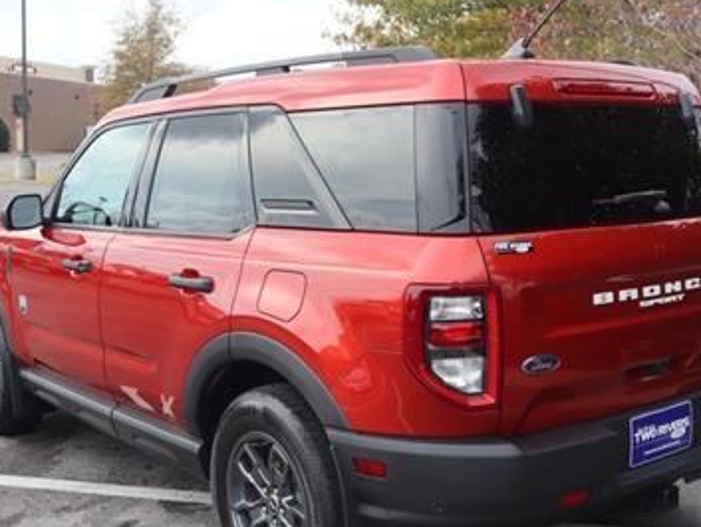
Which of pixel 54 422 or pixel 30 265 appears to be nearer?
pixel 30 265

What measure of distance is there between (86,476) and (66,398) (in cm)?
45

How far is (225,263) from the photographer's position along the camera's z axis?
329cm

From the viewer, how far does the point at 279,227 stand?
316cm

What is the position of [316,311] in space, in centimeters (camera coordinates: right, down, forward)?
(-10, 15, 285)

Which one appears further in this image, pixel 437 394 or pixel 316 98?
pixel 316 98

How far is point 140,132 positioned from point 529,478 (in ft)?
7.92

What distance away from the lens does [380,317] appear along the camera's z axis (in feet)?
8.66

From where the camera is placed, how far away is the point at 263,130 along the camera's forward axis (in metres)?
3.34

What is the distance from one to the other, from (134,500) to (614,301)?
249cm

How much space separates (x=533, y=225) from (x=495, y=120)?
1.10 feet

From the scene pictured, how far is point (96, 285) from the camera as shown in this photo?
13.2 ft

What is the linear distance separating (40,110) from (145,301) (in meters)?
68.9

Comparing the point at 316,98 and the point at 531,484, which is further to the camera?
the point at 316,98

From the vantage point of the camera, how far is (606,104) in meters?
3.05

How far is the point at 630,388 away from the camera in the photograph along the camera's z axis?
9.56 feet

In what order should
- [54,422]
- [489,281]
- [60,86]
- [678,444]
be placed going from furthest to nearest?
[60,86]
[54,422]
[678,444]
[489,281]

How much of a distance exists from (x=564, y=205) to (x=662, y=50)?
10854 millimetres

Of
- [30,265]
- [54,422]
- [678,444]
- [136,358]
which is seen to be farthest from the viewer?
[54,422]

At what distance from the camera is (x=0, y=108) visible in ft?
220

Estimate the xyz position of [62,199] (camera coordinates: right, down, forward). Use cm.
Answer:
(-143, -31, 462)

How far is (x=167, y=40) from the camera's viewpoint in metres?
40.0

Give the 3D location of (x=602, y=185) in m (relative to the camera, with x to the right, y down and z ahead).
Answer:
(0.82, -0.25, 2.97)
